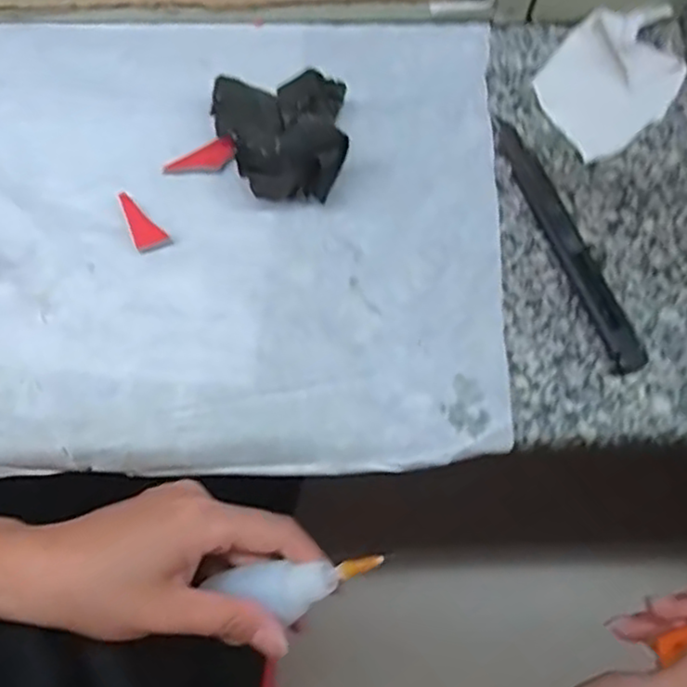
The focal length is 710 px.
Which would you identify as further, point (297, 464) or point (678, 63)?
point (678, 63)

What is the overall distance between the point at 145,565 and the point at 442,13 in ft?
1.036

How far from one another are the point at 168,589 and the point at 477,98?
11.20 inches

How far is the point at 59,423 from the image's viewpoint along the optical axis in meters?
0.329

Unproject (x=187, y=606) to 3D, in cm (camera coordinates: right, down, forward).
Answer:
(-6.2, 10.5, 28.5)

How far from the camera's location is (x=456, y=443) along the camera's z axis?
12.74 inches

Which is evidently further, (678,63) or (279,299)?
(678,63)

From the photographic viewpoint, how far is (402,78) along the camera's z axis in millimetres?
385

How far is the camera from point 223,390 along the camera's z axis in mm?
332

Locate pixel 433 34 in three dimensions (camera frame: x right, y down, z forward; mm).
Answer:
(49, -170, 394)

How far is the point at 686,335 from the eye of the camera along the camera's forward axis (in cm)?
34.1

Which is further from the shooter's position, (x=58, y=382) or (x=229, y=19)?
(x=229, y=19)

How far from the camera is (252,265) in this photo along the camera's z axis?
348 millimetres

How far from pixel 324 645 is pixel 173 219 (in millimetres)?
944

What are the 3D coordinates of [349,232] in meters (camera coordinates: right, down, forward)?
(0.003, -0.055, 0.357)

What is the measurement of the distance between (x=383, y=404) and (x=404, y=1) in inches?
8.57

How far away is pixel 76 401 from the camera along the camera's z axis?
332 millimetres

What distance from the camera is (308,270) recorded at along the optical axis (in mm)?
350

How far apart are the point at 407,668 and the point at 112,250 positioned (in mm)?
910

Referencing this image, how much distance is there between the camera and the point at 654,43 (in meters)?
0.391

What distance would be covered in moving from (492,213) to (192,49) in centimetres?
18.7
